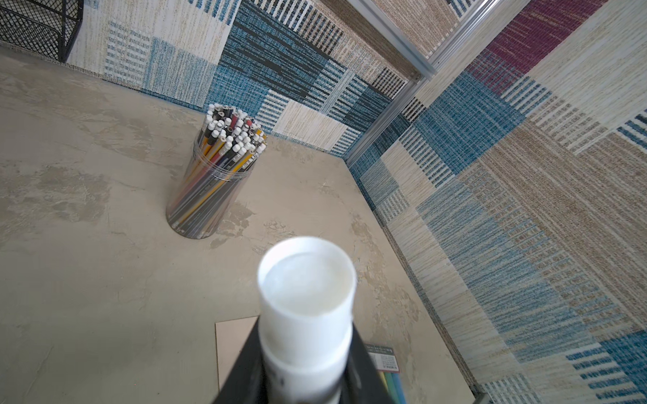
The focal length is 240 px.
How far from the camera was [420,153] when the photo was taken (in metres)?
0.78

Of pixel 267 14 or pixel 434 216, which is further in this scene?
pixel 434 216

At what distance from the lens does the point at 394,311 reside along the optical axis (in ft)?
1.91

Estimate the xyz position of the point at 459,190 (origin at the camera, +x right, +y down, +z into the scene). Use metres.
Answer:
(0.366, -0.032, 0.695)

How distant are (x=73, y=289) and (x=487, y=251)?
30.70 inches

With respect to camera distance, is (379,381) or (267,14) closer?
(379,381)

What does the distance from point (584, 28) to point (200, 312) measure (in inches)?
35.01

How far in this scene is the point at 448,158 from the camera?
72.0cm

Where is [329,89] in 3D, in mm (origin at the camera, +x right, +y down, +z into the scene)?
(13, -312, 709)

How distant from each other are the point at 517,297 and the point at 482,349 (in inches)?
5.82

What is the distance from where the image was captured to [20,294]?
0.723ft

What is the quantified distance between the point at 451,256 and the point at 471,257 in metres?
0.05

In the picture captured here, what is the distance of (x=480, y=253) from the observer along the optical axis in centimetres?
65.0

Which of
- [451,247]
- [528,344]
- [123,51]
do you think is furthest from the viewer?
[451,247]

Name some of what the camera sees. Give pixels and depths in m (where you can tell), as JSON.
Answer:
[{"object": "white tube", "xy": [307, 281]}, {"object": "counter", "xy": [83, 281], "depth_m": 0.257}]

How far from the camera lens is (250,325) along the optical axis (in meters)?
0.35

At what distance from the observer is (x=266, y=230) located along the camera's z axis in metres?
0.47

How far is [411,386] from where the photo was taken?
48.5 centimetres
